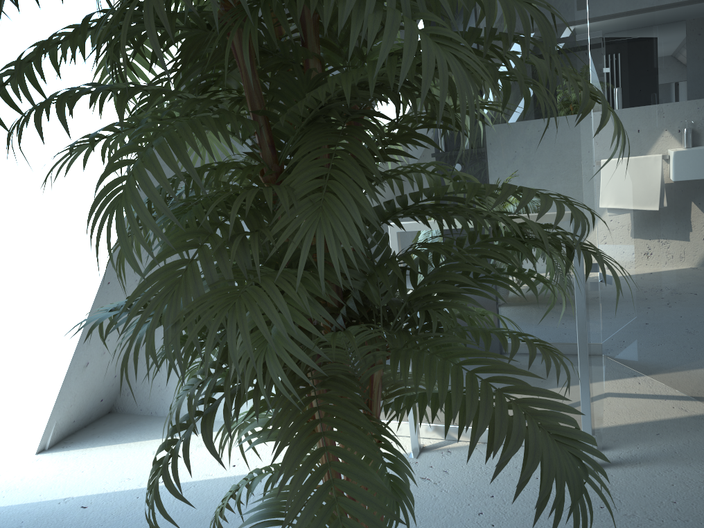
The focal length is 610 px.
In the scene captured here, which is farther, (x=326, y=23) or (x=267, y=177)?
(x=267, y=177)

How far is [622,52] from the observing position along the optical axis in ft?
8.46

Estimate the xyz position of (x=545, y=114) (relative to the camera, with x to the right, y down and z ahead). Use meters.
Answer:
(0.63, -0.48, 1.99)

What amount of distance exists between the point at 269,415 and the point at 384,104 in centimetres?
129

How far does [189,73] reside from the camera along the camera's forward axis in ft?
3.61

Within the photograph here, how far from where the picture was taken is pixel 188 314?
2.35 ft

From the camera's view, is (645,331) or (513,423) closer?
(513,423)

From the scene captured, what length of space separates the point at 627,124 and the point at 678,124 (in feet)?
0.99

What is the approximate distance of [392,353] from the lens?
92 cm

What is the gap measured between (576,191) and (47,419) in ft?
7.42

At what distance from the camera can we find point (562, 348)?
212cm

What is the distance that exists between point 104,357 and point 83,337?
267 mm

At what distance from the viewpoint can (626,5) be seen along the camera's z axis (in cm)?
251

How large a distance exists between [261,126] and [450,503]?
146 cm

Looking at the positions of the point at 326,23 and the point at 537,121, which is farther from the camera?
the point at 537,121

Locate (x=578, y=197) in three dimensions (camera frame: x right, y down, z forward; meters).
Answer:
(0.74, -0.22, 2.00)

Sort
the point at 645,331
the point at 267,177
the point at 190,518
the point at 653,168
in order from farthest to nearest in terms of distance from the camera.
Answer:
the point at 645,331 → the point at 653,168 → the point at 190,518 → the point at 267,177

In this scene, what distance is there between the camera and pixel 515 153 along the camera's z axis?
2.05 m

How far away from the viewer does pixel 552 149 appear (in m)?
2.00

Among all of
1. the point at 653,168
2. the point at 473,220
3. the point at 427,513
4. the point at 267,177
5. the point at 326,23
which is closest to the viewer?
the point at 326,23

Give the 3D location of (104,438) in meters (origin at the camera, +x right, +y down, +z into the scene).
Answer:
(-1.10, 0.78, 2.74)

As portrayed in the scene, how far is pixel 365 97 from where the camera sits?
0.91 meters

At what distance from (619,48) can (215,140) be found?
202 cm
